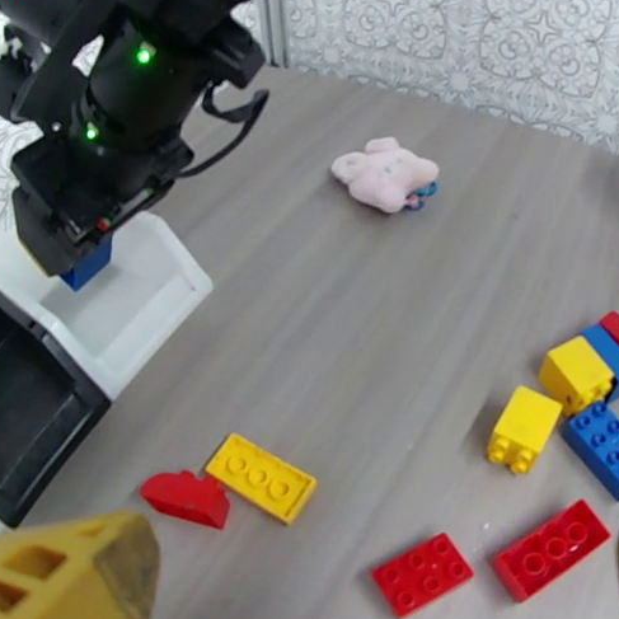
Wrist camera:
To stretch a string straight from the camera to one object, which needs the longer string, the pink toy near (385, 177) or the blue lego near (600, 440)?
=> the pink toy
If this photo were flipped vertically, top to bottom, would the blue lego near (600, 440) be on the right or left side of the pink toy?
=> right
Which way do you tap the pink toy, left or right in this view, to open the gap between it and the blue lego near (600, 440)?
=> left
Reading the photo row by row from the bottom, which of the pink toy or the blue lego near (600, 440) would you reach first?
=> the blue lego
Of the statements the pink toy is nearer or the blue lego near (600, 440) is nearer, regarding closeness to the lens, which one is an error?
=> the pink toy is nearer
